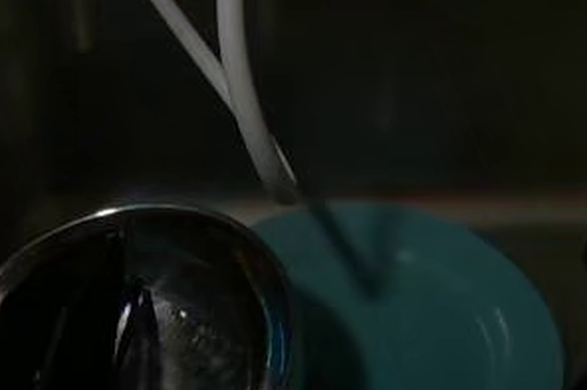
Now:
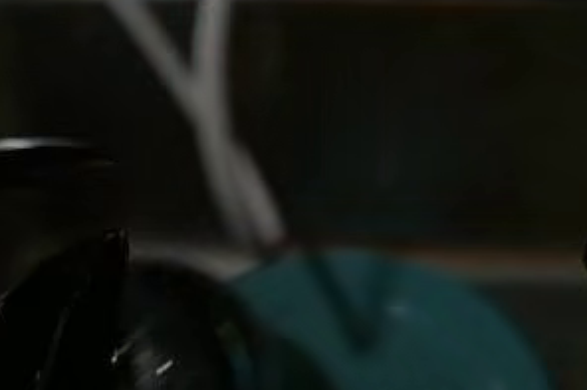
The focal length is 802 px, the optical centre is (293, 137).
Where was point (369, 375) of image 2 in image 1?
[379, 317]
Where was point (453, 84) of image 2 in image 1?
[452, 31]
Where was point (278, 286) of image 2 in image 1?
[285, 237]
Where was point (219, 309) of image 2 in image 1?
[235, 254]
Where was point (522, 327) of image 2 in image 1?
[524, 267]
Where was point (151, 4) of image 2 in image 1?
out of view
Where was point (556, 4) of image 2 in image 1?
out of view
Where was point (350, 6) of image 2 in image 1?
out of view
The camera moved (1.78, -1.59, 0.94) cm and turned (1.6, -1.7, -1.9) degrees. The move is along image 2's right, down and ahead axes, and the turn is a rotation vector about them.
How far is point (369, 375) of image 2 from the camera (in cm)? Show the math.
Match in image 1: (379, 317)
Lens distortion: small
With the camera's turn undone = (379, 317) rotated by (-1.6, 1.7, 1.9) degrees = (397, 345)
Disparity in y = 345 - 375 = -30 px
Pixels from centre = 345 - 137 = 208 px
Depth = (focal length × move down - pixels from centre × move ahead) / disparity = (802 × (-1.59) - 208 × 0.94) / (-30) = (-1275.18 - 195.52) / (-30) = -1470.7 / (-30) = 49.0 cm
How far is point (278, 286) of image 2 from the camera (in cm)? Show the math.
Match in image 1: (285, 237)
Lens distortion: small
With the camera's turn undone = (285, 237) rotated by (-1.6, 1.7, 1.9) degrees = (305, 260)
Disparity in x = 305 - 278 = 27 px
Pixels from centre = 305 - 293 = 12 px
Depth = (focal length × move right - pixels from centre × move ahead) / disparity = (802 × 1.78 - 12 × 0.94) / 27 = (1427.56 - 11.28) / 27 = 1416.28 / 27 = 52.5 cm
